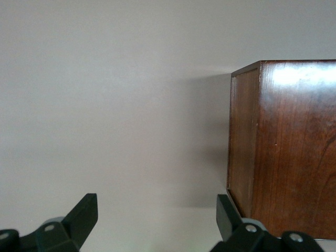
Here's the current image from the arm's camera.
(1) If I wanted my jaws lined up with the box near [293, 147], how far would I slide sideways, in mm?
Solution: right 240
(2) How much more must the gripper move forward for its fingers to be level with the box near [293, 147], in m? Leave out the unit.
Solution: 0.211
